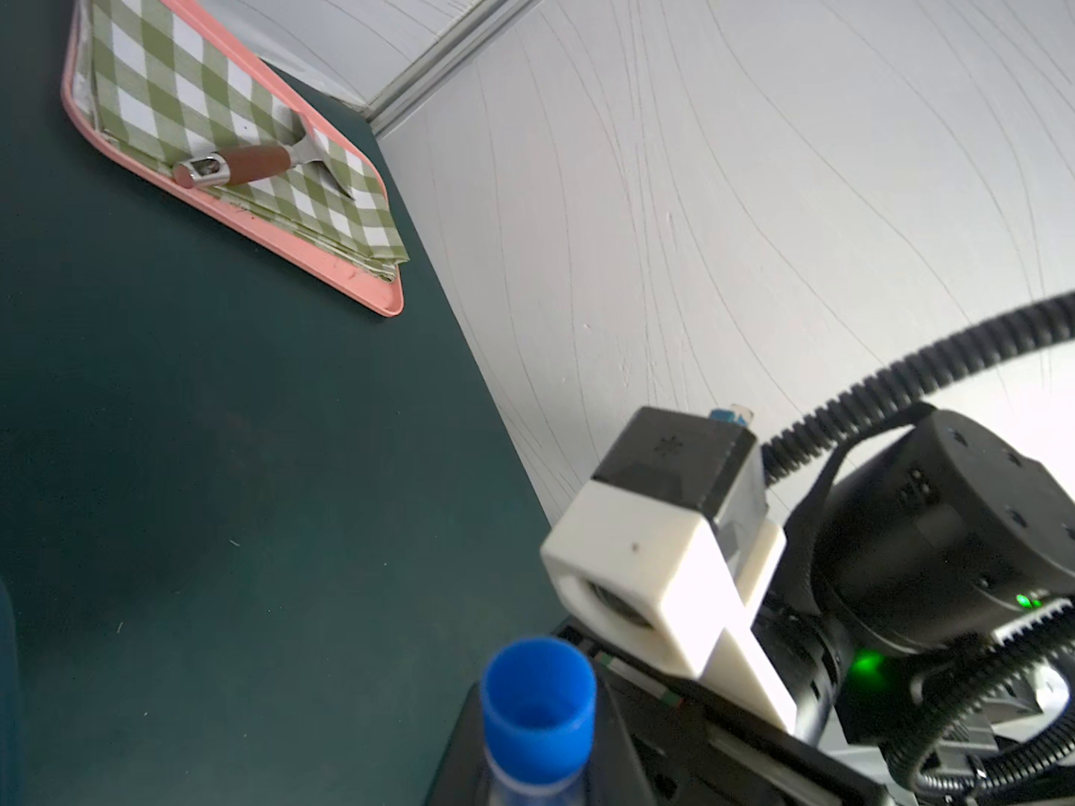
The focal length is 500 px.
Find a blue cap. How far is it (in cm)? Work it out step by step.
Position in the image: (539, 681)
Endpoints: (483, 711), (594, 711)
Size in pixels = 594 - 483 = 111 px
True size ~ 1.4 cm
Distance = focal length * true size / size in pixels = 500 * 1.4 / 111 = 6.3 cm
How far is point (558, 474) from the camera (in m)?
0.731
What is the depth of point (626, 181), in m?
0.624
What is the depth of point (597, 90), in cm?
61.6
